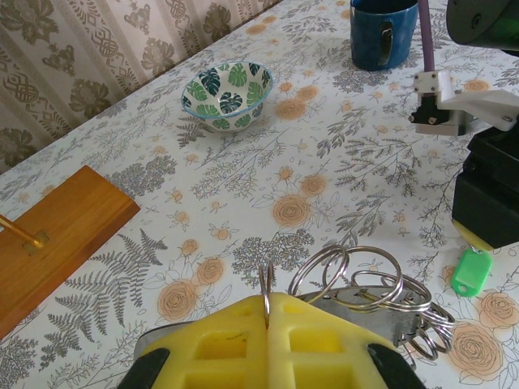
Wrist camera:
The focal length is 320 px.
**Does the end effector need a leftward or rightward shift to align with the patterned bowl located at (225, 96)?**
left

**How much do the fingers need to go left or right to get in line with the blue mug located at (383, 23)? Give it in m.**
0.150 right

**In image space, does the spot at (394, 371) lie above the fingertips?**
no

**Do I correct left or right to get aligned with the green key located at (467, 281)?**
right

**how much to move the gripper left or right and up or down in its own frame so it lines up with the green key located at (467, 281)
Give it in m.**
0.170 right and 0.108 down

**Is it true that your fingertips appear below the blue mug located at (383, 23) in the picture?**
yes

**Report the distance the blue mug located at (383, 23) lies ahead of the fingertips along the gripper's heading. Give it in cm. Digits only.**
38.3

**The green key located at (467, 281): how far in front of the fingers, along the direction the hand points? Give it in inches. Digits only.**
5.3

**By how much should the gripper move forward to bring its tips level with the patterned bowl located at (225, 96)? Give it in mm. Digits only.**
413

